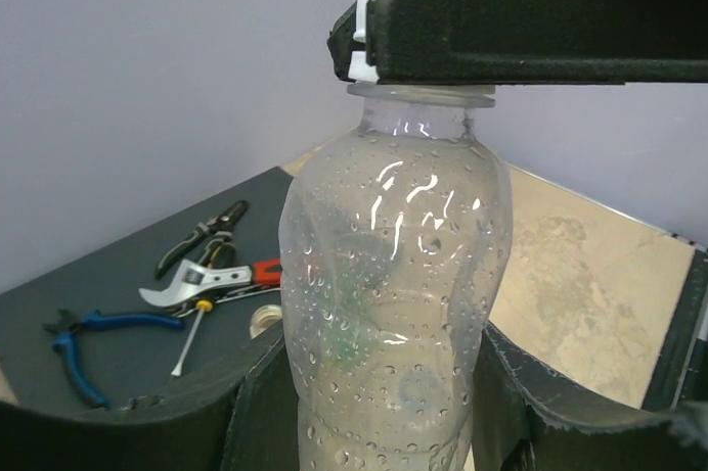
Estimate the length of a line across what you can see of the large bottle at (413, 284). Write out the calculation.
True span ≈ 4.7 cm
Edge pixels: (282, 284), (498, 284)
Span in the image = 498 - 282 = 216 px
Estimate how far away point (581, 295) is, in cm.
66.4
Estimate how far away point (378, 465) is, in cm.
9.3
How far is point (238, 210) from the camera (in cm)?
66.9
